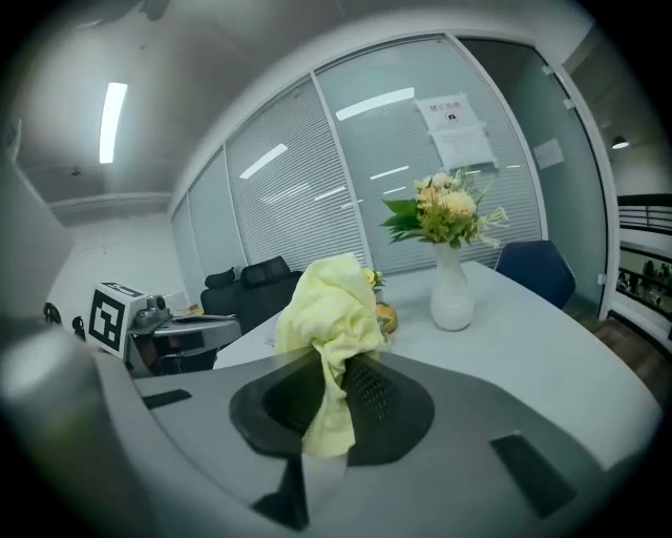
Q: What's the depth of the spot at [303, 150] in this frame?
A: 958 millimeters
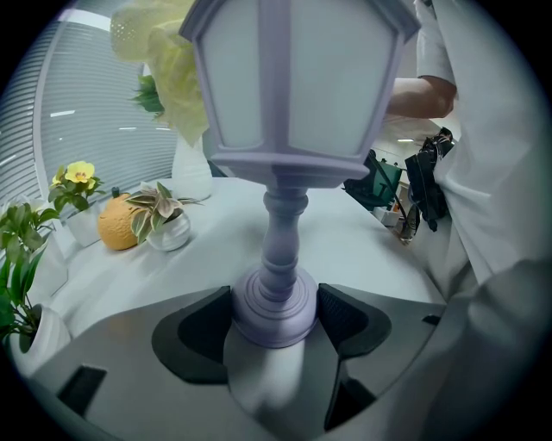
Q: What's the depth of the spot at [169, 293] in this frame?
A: 94 millimeters
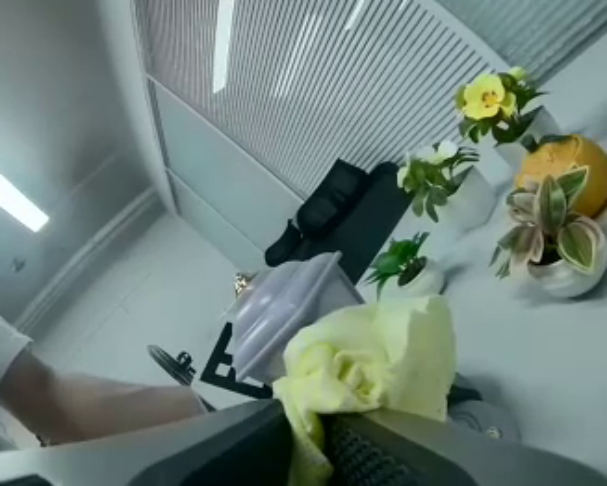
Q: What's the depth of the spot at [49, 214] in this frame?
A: 2345 millimeters
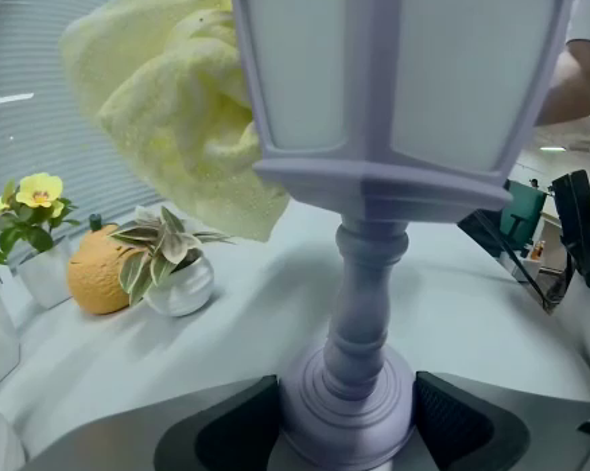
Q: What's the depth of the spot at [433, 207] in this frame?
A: 36 millimeters
